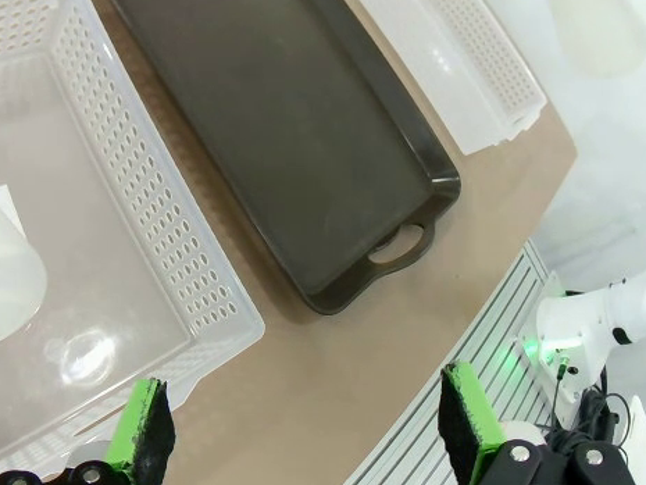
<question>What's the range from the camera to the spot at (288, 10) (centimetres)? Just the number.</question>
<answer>52.2</answer>
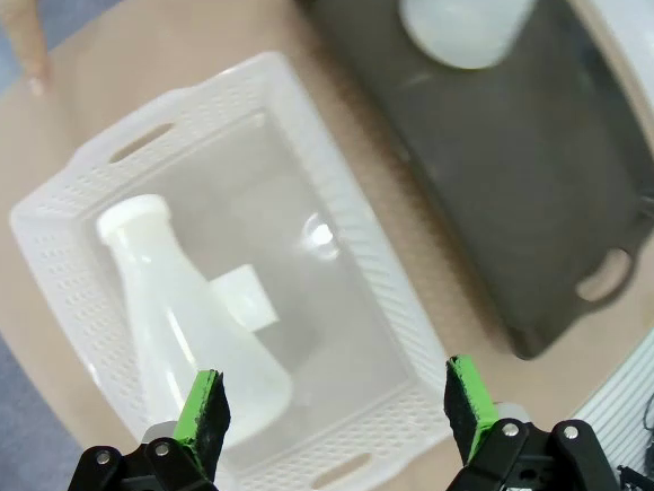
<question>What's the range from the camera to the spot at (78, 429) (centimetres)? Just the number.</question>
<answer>29.7</answer>
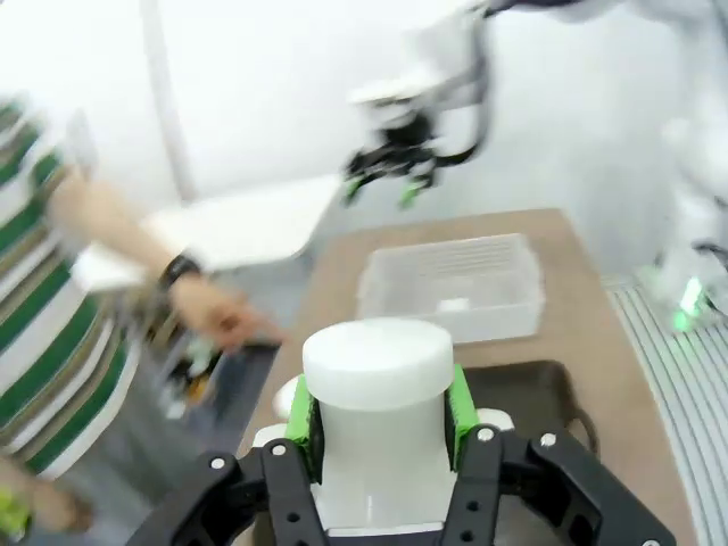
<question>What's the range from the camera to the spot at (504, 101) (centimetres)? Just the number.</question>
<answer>129.7</answer>
